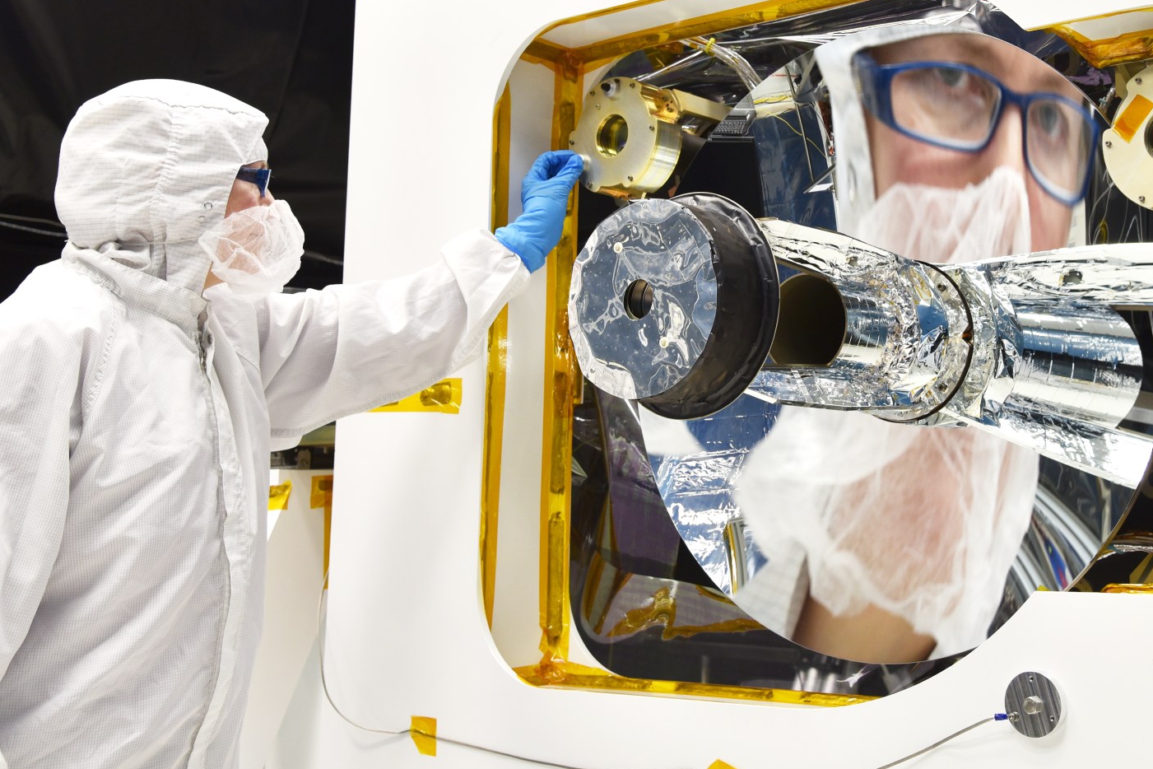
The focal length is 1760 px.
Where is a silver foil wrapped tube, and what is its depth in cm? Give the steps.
Location: (900, 333)
Endpoints: (572, 288), (1138, 364)
Apparent span = √((1138 − 572)² + (364 − 288)²) = 571 px
Real span ≈ 64.1 cm
Depth = focal length × real span / apparent span = 1760 × 64.1 / 571 = 197.6 cm
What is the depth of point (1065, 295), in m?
2.012
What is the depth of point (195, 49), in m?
2.827
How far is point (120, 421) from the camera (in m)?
2.016
